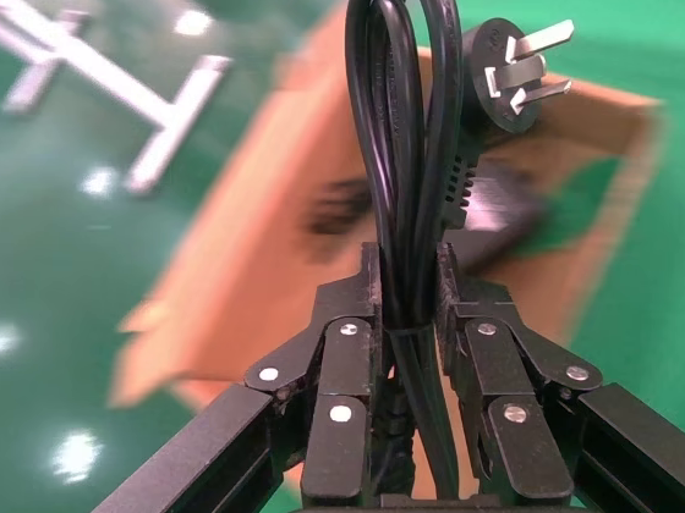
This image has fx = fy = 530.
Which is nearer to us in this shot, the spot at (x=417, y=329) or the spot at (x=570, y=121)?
spot at (x=417, y=329)

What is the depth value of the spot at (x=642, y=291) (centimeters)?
27.5

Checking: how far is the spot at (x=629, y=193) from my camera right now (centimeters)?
29.0

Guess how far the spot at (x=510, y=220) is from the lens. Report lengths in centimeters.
30.5

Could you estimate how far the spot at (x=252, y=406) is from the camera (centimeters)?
10.1

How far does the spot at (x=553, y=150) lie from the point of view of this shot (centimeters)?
31.6

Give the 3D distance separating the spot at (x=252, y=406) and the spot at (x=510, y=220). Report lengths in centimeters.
23.9

